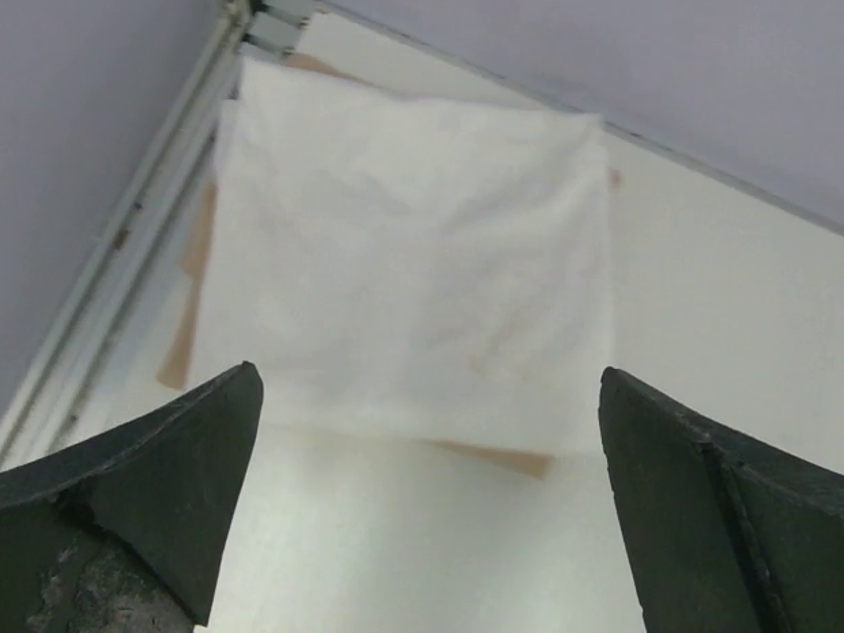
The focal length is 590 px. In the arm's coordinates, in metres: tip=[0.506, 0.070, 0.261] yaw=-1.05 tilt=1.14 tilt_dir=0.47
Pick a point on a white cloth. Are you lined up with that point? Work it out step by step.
White cloth: at (407, 296)
Going straight down, the gripper lands at: (385, 425)
Offset right in the picture ~ 0.012 m
Offset up in the picture ~ 0.082 m
Picture right, in the arm's axes = (cos(yaw), sin(yaw)) = (cos(-1.05), sin(-1.05)) = (0.498, -0.867)
Picture up, in the arm's axes = (-sin(yaw), cos(yaw)) = (0.867, 0.498)
Move = offset right * picture right + offset up * picture up = 0.012 * (0.498, -0.867) + 0.082 * (0.867, 0.498) = (0.077, 0.030) m
Goal = tip + move = (0.506, 0.070) + (0.077, 0.030) = (0.583, 0.100) m
Distance to move = sqrt(0.077**2 + 0.030**2) = 0.083 m
Lined up (within 0.02 m)? 0.083 >= 0.02, so no
